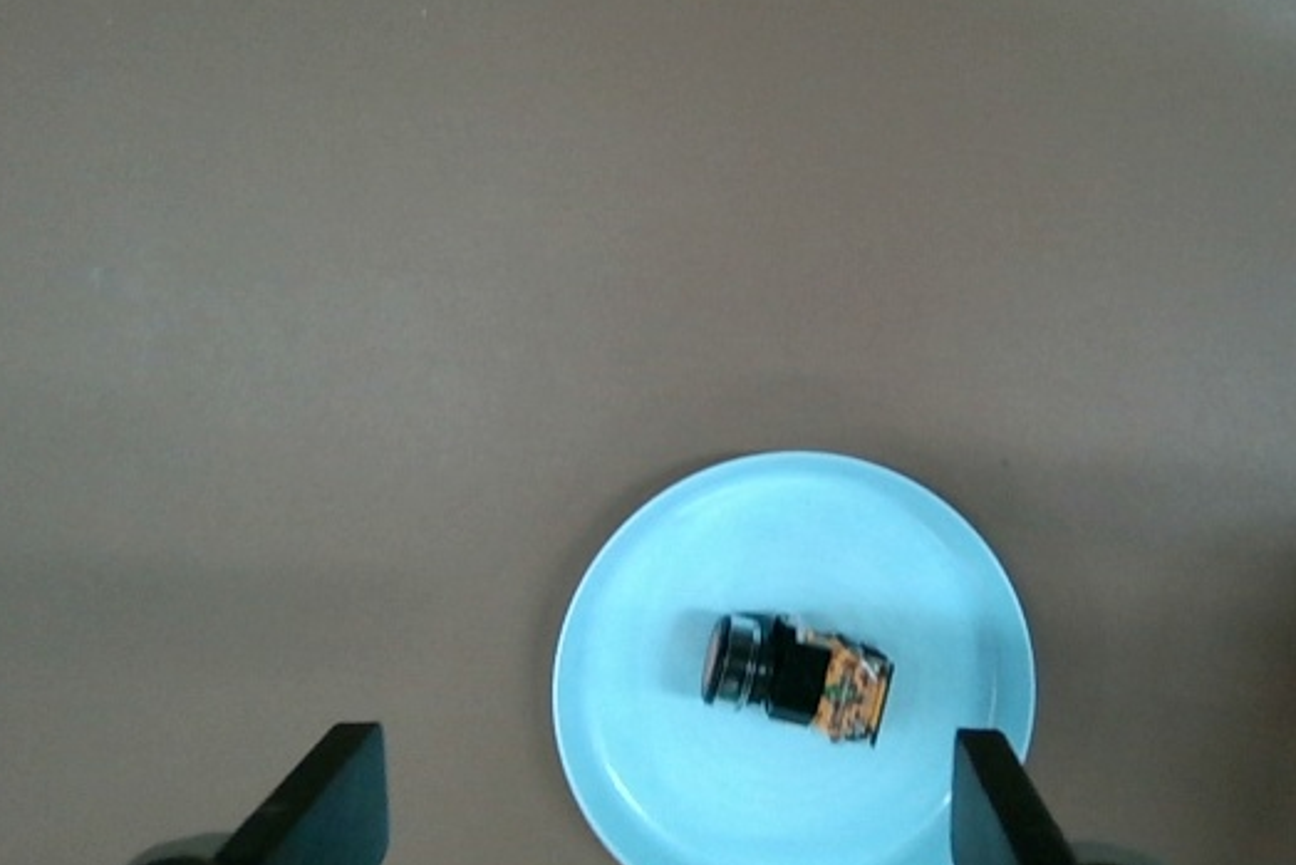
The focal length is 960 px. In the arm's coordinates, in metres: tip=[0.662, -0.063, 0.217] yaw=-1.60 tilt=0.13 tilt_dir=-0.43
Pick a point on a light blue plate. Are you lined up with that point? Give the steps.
Light blue plate: pixel (761, 826)
Going straight down, the gripper lands at: (676, 593)
Error right in the image ≈ 0.033 m
Error up in the image ≈ -0.095 m
Image right, in the arm's axes = (cos(yaw), sin(yaw)) = (cos(-1.60), sin(-1.60)) = (-0.029, -1.000)
Image up, in the arm's axes = (-sin(yaw), cos(yaw)) = (1.000, -0.029)
Move = error right · image right + error up · image up = 0.033 · (-0.029, -1.000) + (-0.095) · (1.000, -0.029) = (-0.096, -0.030) m
New position = tip + move = (0.662, -0.063) + (-0.096, -0.030) = (0.566, -0.093) m
Length of the move = √((-0.096)² + (-0.030)²) = 0.101 m
Lined up (within 0.02 m)? 0.101 ≥ 0.02, so no
